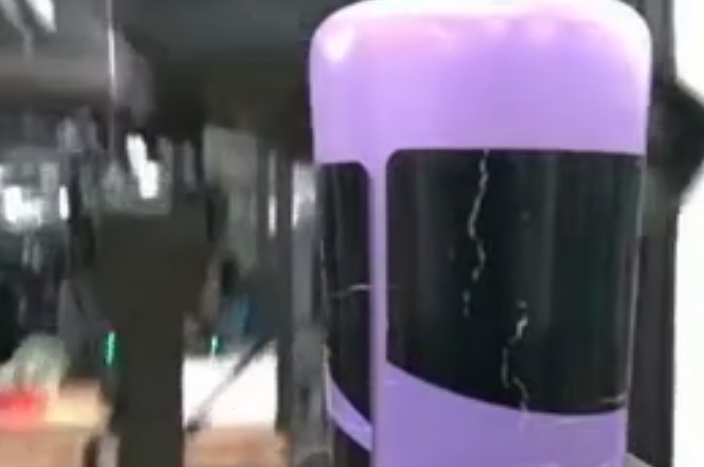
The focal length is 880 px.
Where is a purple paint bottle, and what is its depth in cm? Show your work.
Location: (474, 376)
Opposite edges: (327, 399), (626, 399)
Span in pixels = 626 - 327 = 299 px
True span ≈ 2.9 cm
Depth = focal length × true span / span in pixels = 880 × 2.9 / 299 = 8.5 cm
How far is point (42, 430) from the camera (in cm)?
211.8
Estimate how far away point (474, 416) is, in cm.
8.0
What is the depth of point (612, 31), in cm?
7.5
